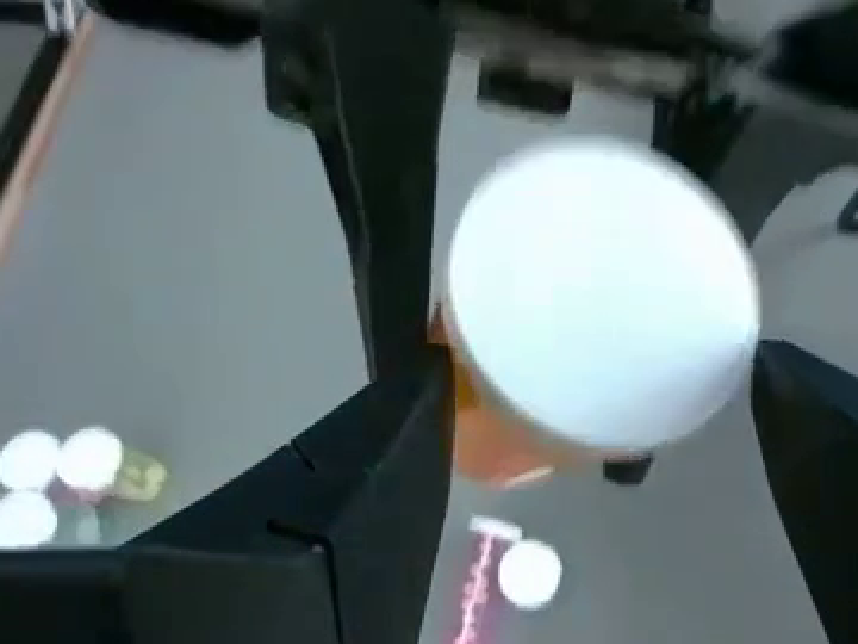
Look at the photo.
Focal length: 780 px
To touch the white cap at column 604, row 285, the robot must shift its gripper 3 millimeters to the left, 15 millimeters up and 2 millimeters forward.
